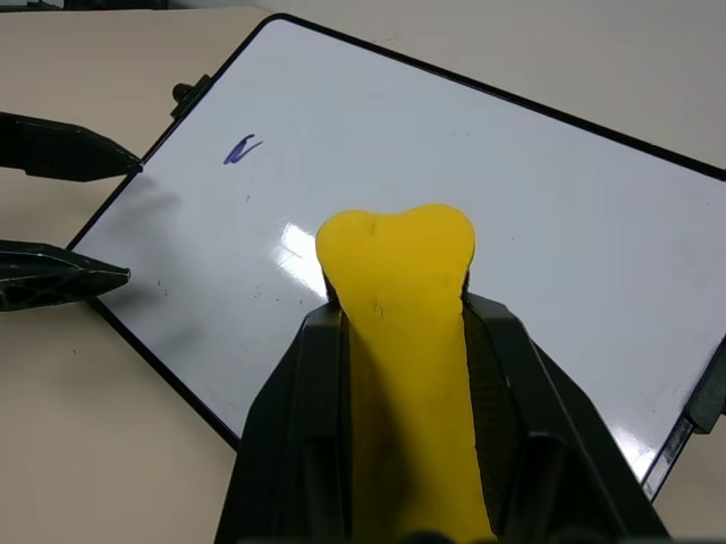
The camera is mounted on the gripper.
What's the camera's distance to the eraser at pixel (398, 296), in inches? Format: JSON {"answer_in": 3.7}
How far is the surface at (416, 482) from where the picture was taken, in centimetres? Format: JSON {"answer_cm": 8.7}
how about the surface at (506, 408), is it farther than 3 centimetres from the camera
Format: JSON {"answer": true}
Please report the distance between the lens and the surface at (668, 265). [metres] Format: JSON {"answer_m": 0.170}
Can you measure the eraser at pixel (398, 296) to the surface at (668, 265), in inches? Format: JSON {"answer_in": 5.3}
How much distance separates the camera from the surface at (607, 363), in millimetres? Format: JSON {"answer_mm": 163}
